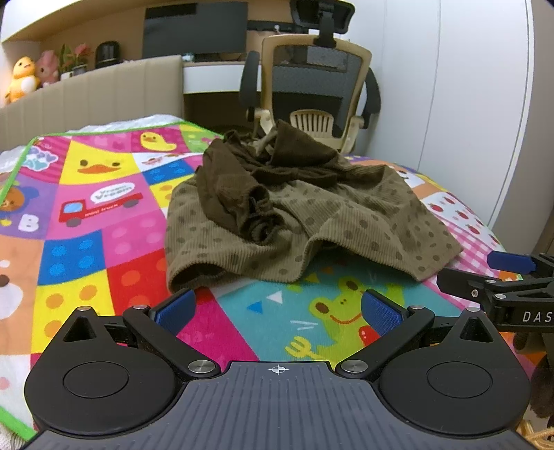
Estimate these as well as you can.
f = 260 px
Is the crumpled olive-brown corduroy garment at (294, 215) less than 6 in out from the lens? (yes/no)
No
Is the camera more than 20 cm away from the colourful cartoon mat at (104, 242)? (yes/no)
Yes
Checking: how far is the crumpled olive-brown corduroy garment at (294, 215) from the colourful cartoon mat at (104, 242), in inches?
Approximately 9.2 in
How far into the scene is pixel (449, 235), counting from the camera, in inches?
Approximately 11.8 in
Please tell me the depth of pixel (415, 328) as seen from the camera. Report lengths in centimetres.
Approximately 7.5 cm
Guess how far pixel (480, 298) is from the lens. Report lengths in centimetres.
Approximately 12.6 cm
